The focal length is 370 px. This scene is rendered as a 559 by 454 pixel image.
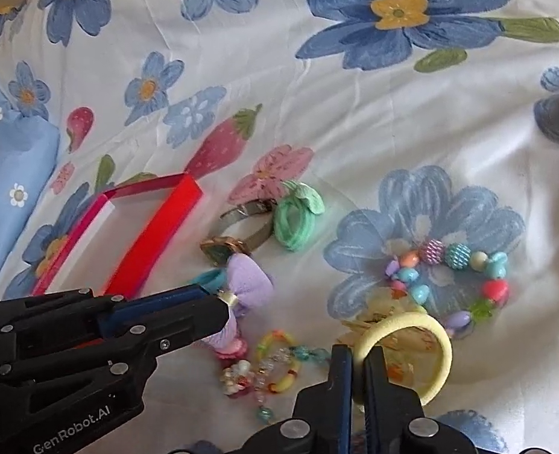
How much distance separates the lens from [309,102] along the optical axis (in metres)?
0.362

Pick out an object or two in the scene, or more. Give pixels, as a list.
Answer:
- pale yellow hair band [429,335]

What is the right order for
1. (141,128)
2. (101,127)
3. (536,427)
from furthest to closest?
(101,127), (141,128), (536,427)

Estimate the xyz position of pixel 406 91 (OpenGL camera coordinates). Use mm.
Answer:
(104, 119, -293)

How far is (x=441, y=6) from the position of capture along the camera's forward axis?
379 millimetres

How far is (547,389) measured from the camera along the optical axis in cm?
9.0

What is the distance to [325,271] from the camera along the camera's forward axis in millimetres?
212

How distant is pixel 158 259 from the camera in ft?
1.064

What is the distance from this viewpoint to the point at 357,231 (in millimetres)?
219

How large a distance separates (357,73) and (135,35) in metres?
0.442

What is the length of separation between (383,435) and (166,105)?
0.604 metres

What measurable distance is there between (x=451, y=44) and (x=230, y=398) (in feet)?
1.247

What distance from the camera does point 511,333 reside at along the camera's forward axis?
0.421 feet

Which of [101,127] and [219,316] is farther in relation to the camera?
[101,127]

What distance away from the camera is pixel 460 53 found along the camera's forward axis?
0.308 metres

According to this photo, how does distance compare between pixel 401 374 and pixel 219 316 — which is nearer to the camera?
pixel 401 374

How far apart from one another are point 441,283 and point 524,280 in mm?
42

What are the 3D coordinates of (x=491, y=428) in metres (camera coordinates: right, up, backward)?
(0.065, -0.064, -0.091)
